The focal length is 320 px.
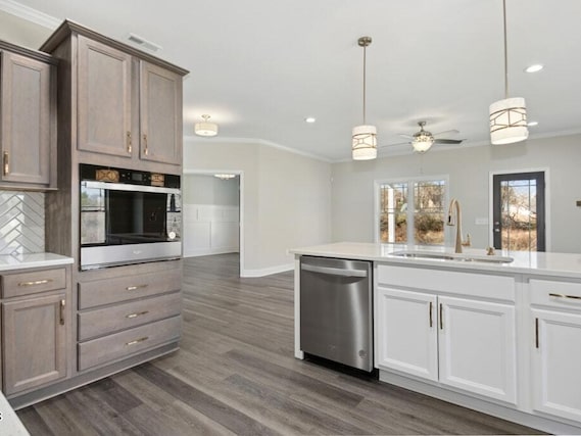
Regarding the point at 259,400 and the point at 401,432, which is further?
the point at 259,400

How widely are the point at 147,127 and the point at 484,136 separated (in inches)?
232

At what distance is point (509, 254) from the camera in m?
2.30

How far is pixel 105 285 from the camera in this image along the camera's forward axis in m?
2.29

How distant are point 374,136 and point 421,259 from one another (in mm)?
1137

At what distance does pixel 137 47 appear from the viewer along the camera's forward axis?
2906 mm

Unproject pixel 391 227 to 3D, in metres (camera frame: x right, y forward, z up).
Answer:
(2.43, 7.52, -0.22)

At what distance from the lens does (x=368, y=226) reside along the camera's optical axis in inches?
306

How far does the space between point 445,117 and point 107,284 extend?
4955 millimetres

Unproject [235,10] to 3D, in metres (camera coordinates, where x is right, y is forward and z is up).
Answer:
(-0.41, 2.39, 1.57)

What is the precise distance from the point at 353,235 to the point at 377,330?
5.89 metres

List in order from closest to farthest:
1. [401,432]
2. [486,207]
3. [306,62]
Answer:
[401,432] < [306,62] < [486,207]

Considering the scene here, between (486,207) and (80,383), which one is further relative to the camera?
(486,207)

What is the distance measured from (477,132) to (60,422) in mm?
6597

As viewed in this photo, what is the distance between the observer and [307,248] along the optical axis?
2670 millimetres

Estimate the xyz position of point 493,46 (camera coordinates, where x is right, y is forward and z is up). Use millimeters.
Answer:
(1843, 2835, 1554)

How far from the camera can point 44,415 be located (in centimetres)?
191

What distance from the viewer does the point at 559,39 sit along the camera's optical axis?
2695 millimetres

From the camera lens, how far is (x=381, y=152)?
716 cm

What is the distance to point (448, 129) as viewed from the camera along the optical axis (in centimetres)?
546

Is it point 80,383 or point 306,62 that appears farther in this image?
point 306,62

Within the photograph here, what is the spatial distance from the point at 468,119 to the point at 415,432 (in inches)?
186

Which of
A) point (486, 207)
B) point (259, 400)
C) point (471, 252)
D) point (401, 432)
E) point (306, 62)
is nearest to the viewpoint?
point (401, 432)
